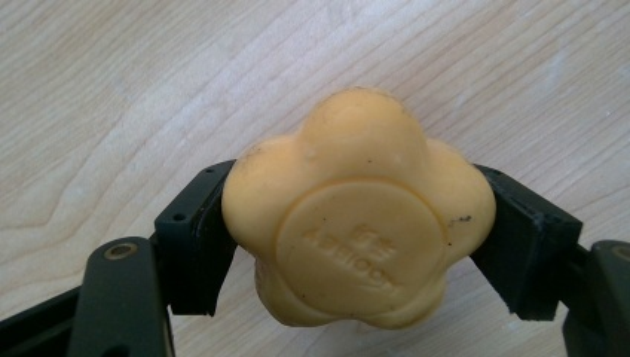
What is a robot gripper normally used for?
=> It is used to grasp and hold objects.
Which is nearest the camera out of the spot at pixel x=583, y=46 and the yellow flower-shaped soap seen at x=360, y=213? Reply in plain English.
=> The closer one is the yellow flower-shaped soap seen at x=360, y=213.
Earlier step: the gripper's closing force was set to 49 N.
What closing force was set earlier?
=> The closing force was set to 49 N.
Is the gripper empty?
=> No, it's holding something.
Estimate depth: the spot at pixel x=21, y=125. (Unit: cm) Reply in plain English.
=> Looks like 13.0 cm.
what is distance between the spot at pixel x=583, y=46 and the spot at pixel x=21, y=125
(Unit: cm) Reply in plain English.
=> Best guess: 22.2 cm.
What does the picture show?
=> A black two-fingered gripper is holding a yellow flower-shaped object with raised lettering above a light wood-grain surface.
